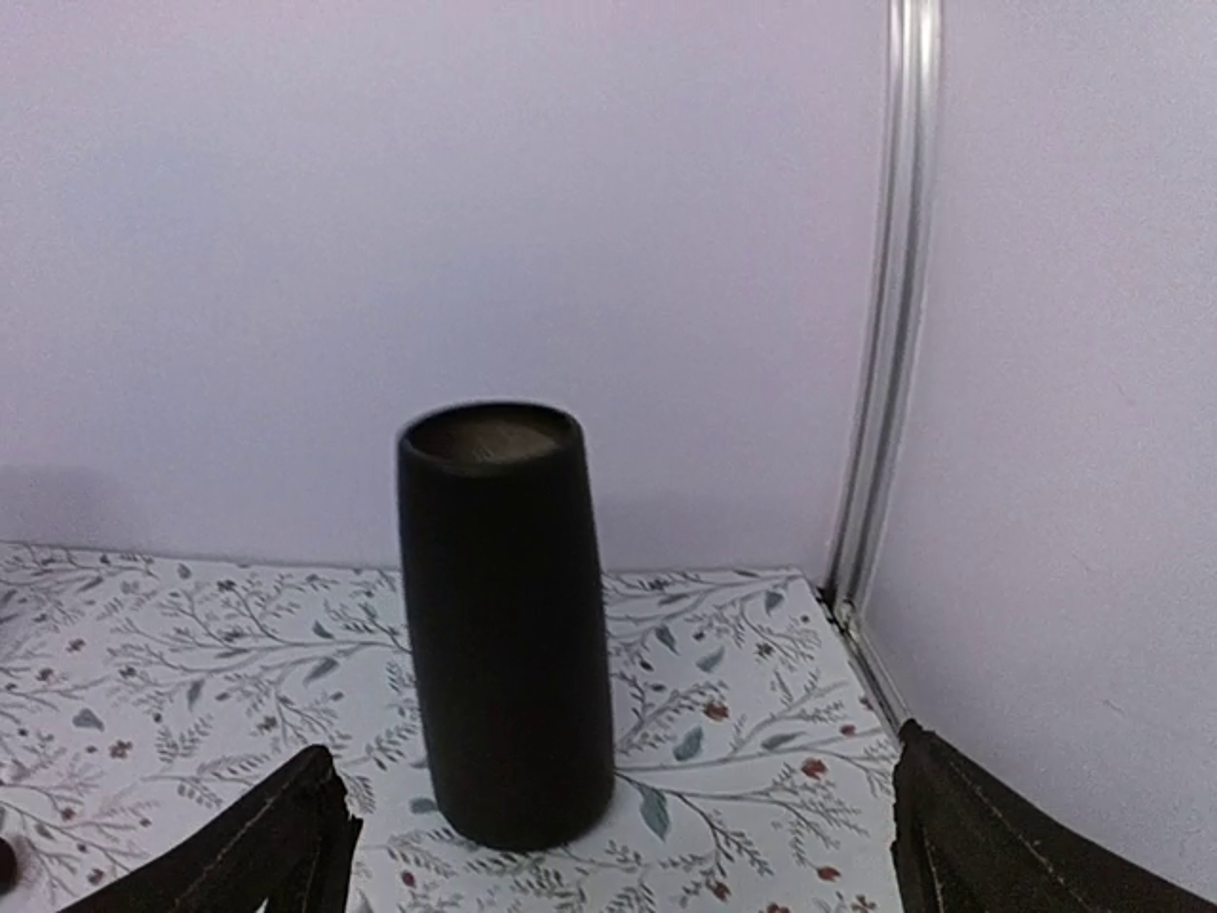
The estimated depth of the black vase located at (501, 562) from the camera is 8.8 in.
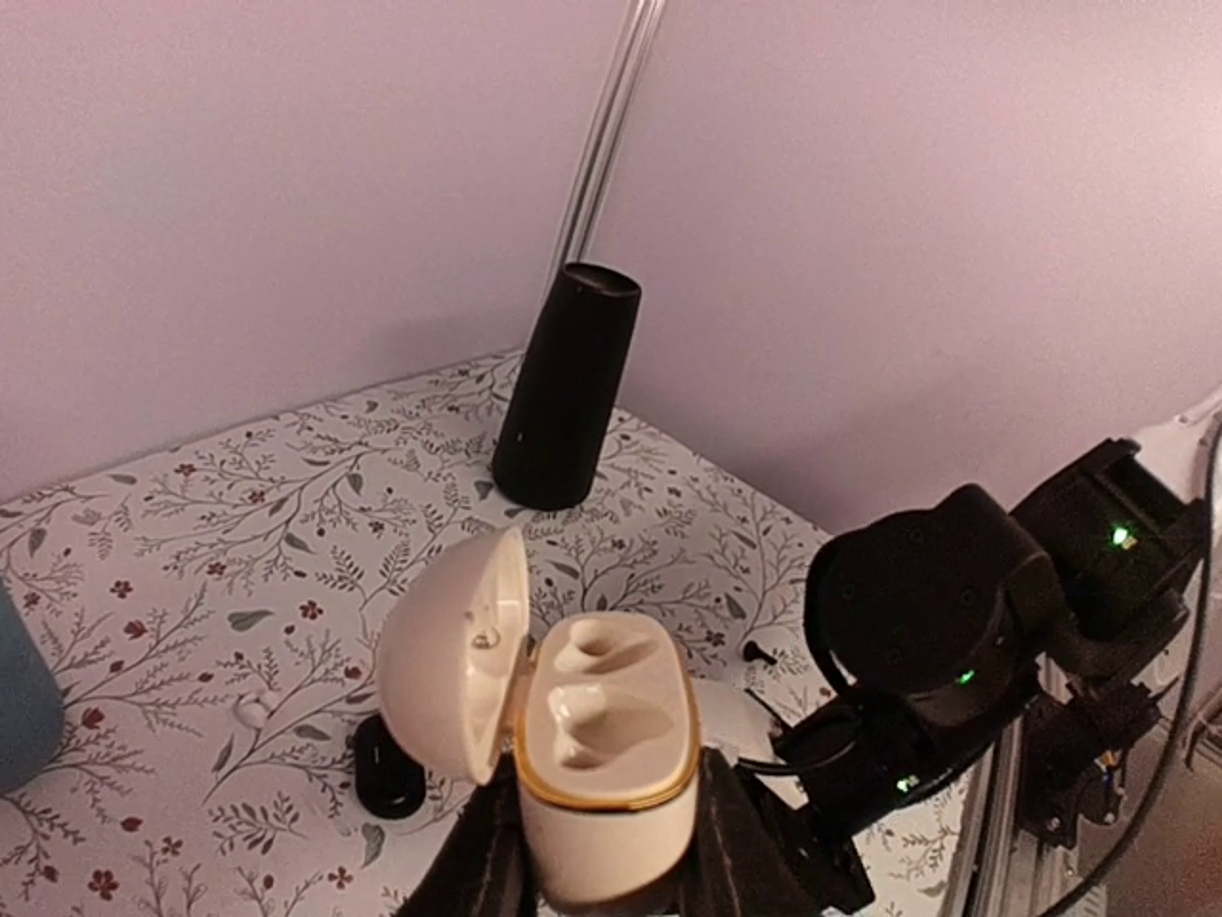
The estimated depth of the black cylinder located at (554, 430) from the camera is 21.8 in.
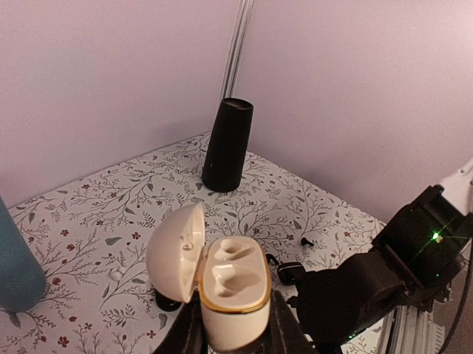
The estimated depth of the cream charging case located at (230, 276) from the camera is 3.0 in.
